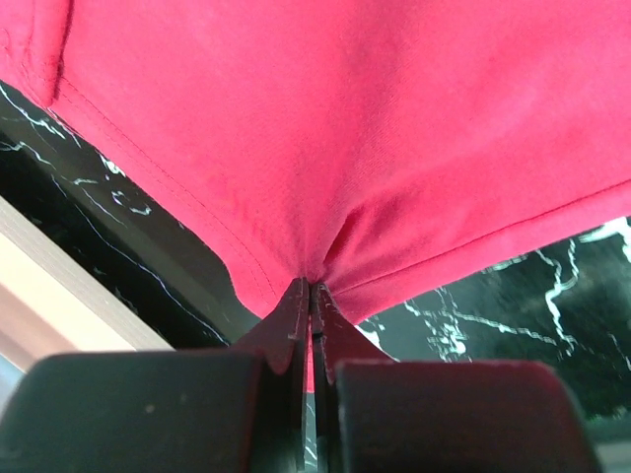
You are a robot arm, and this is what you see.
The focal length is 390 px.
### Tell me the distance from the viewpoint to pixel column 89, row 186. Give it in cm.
The camera is 19.3 cm from pixel column 89, row 186.

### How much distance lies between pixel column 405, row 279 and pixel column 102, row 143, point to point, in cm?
Around 13.7 cm, point to point.

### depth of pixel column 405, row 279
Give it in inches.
5.2 in, roughly.

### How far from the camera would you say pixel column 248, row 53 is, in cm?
The camera is 11.9 cm from pixel column 248, row 53.

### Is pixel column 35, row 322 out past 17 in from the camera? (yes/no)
No.

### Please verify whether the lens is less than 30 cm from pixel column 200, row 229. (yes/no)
Yes.

